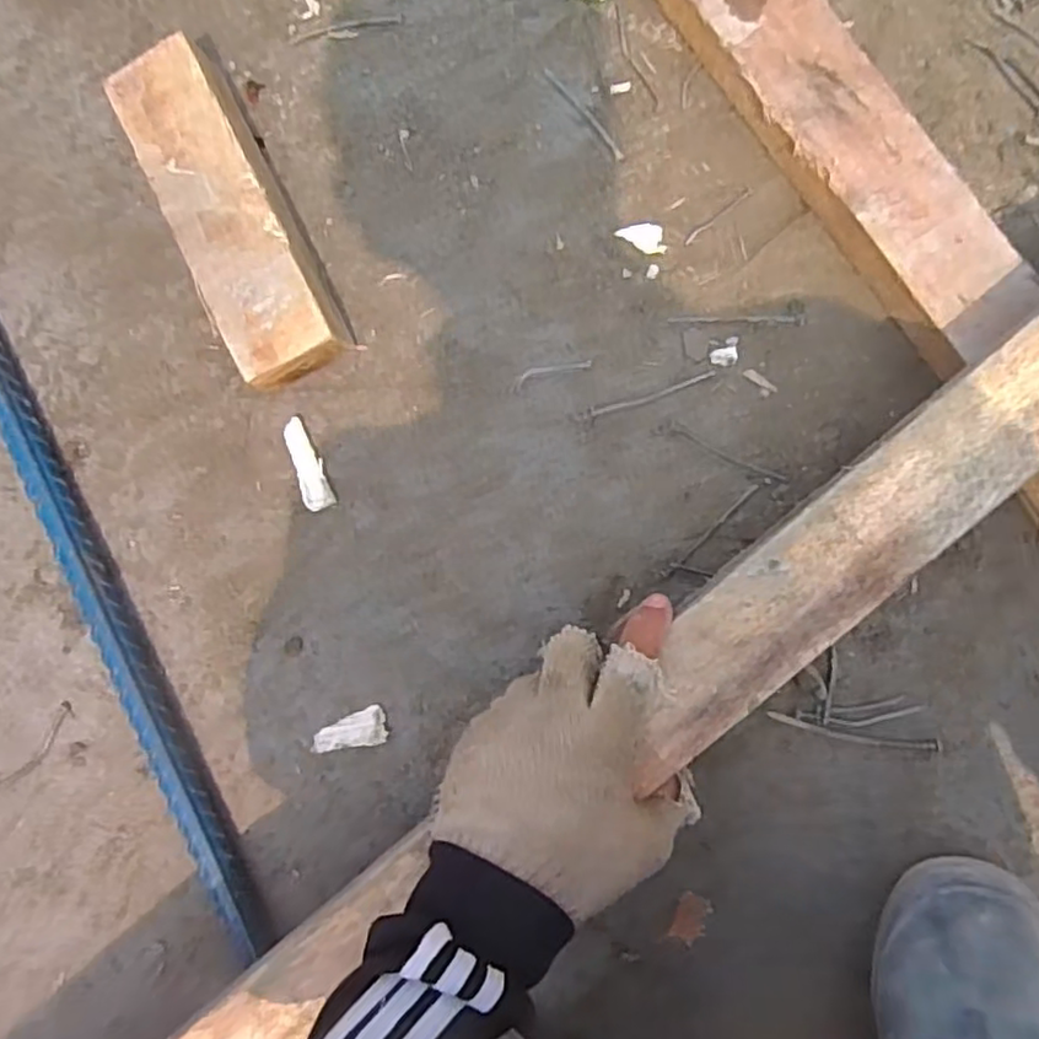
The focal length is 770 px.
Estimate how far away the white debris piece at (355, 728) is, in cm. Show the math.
Edges: (312, 751), (386, 719)
Actual size ≈ 5.2 cm
Size in pixels = √((386 − 312)² + (751 − 719)²) = 81 px
Distance = focal length × actual size ÷ size in pixels = 770 × 5.2 ÷ 81 = 49.4 cm
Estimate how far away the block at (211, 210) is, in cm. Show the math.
Edges: (147, 50), (308, 373)
Actual size ≈ 22.3 cm
Size in pixels = √((308 − 147)² + (373 − 50)²) = 361 px
Distance = focal length × actual size ÷ size in pixels = 770 × 22.3 ÷ 361 = 47.6 cm
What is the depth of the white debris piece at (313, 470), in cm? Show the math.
Edges: (290, 418), (323, 510)
Actual size ≈ 6.3 cm
Size in pixels = √((323 − 290)² + (510 − 418)²) = 98 px
Distance = focal length × actual size ÷ size in pixels = 770 × 6.3 ÷ 98 = 49.5 cm
